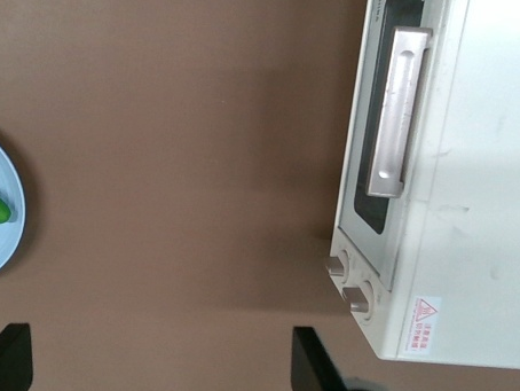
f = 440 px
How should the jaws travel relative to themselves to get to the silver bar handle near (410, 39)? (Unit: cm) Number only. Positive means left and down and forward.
-16.9, -13.2, 19.4

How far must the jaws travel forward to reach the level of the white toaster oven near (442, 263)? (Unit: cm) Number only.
19.3

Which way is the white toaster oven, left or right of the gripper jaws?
right

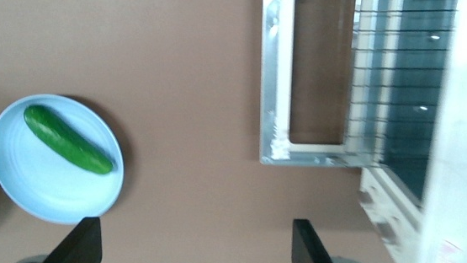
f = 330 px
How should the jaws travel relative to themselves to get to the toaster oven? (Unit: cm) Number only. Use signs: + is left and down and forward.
-23.5, -2.6, 29.3

